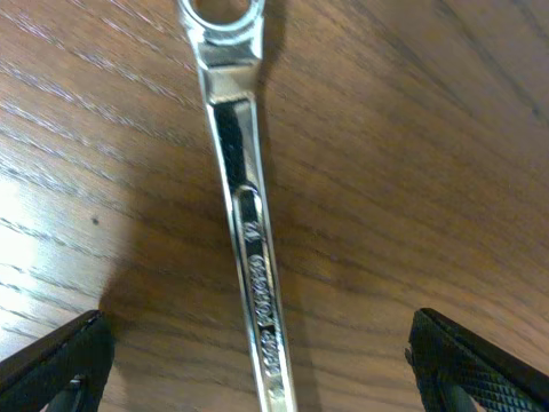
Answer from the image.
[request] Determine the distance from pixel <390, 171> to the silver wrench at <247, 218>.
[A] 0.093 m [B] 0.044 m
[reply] [B] 0.044 m
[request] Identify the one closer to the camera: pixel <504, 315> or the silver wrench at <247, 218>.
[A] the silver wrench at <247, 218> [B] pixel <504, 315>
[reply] [A] the silver wrench at <247, 218>
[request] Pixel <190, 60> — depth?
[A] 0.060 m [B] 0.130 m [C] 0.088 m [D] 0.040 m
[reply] [C] 0.088 m
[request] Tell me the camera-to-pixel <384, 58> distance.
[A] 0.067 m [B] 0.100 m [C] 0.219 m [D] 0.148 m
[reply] [B] 0.100 m
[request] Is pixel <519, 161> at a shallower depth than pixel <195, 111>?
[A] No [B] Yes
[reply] [A] No
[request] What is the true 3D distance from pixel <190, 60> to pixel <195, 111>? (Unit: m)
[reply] 0.012 m.
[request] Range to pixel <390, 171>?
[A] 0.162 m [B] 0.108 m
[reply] [B] 0.108 m
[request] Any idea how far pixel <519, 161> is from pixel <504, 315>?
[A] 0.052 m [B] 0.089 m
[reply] [A] 0.052 m
